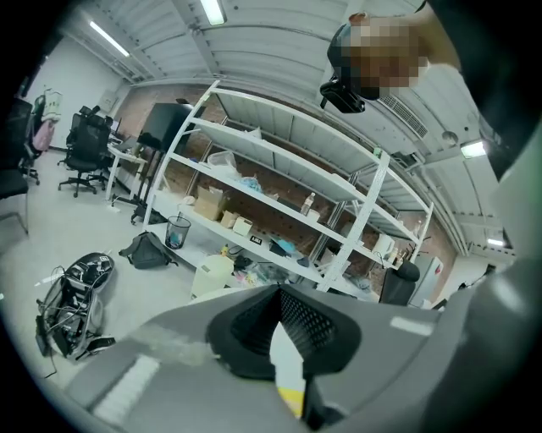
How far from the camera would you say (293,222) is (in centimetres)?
158.2

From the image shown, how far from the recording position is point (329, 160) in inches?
55.37

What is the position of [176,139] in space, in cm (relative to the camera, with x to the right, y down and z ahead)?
(-93.5, -77.2, 94.3)

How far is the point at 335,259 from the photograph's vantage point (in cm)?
99.4

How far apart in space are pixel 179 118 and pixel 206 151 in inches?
21.57

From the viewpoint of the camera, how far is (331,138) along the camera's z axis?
1.007m

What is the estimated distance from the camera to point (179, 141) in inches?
40.70

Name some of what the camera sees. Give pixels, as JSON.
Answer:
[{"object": "pale grey floor", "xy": [51, 227]}]

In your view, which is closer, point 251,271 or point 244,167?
point 251,271

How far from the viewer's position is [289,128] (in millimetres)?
1187

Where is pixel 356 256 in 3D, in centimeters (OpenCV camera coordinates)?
(116.6, 52.5, 159.3)

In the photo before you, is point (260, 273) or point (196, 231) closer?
point (260, 273)

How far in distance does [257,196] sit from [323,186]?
0.704 m

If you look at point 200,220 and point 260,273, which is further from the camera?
point 260,273

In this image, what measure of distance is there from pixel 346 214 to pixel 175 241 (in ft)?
6.367

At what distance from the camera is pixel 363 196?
3.065 feet

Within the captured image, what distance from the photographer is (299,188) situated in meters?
1.532

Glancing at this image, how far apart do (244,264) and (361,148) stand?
5.260 feet
